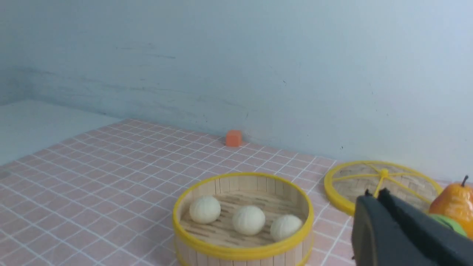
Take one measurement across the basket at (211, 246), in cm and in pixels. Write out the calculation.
Actual size: about 21.6 cm
Edge pixels: (173, 219), (313, 219)
Size in pixels = 313 - 173 = 140 px
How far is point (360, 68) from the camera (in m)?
0.707
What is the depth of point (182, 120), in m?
1.026
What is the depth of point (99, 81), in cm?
111.8
